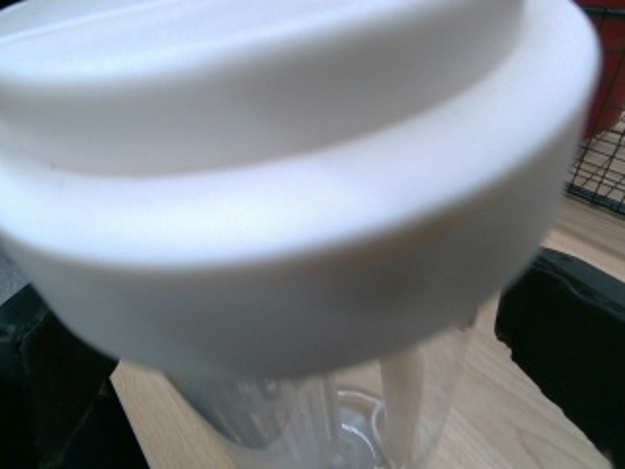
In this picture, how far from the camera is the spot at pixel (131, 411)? 199 mm
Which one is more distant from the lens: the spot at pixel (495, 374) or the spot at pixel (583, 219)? the spot at pixel (583, 219)
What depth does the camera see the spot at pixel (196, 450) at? 183 mm
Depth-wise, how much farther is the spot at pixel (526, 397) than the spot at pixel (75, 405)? 118 mm
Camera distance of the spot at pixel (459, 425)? 180 mm
